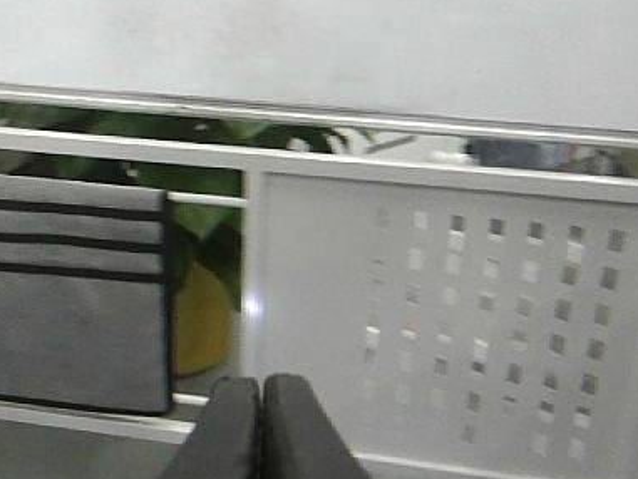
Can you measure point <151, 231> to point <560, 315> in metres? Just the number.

0.44

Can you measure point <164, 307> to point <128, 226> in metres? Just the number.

0.11

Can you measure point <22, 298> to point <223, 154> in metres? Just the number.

0.31

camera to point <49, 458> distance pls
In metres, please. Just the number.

1.57

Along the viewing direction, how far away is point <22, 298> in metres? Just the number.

0.95

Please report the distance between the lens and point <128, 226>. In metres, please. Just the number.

0.90

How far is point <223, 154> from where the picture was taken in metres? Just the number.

0.85

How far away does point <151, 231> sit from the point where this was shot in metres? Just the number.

0.90

